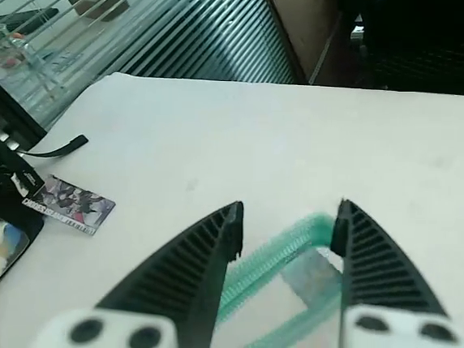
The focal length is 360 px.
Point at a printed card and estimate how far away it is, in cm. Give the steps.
Position in the image: (69, 203)
Opposite edges: (39, 190), (105, 219)
Size in pixels = √((105 - 39)² + (219 - 190)²) = 72 px
Physical size ≈ 9.8 cm
Distance = focal length × physical size / size in pixels = 360 × 9.8 / 72 = 49.0 cm
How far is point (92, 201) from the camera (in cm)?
48.1
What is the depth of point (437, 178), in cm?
37.0
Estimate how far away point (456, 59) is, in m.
0.65
